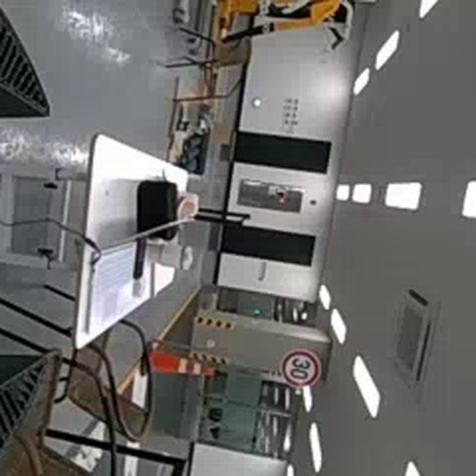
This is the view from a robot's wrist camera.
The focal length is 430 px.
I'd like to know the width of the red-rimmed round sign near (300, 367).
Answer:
1.4 ft
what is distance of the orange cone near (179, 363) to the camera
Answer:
15.7 ft
